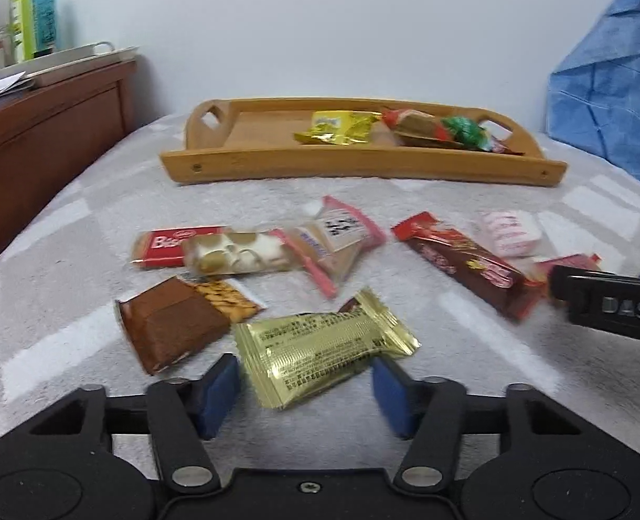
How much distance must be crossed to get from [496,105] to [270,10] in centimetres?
46.7

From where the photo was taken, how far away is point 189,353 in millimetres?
166

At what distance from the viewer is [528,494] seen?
0.164 feet

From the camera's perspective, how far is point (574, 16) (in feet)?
1.839

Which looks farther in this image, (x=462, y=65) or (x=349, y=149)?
(x=462, y=65)

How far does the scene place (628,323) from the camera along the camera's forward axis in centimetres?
12.6

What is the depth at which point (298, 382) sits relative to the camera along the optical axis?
5.66 inches

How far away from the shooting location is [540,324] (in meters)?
0.190

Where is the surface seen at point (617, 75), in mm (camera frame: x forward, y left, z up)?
(582, -632, 395)

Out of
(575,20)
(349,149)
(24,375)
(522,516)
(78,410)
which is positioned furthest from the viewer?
(575,20)

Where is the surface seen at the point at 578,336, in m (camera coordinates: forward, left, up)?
(0.184, -0.147, -0.042)

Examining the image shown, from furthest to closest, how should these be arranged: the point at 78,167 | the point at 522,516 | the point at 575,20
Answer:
the point at 575,20 > the point at 78,167 > the point at 522,516

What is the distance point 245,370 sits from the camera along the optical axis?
0.155 meters

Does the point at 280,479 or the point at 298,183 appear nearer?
the point at 280,479

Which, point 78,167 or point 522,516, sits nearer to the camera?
point 522,516

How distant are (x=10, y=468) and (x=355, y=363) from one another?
0.131 meters

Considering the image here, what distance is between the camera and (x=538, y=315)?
7.65 inches

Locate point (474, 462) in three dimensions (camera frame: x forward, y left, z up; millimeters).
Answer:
(128, -60, -77)

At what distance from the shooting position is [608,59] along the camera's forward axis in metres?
0.565

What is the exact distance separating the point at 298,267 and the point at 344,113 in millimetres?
241

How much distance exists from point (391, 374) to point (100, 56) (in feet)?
1.939

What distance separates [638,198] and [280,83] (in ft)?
2.005

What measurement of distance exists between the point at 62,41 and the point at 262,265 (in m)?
0.752
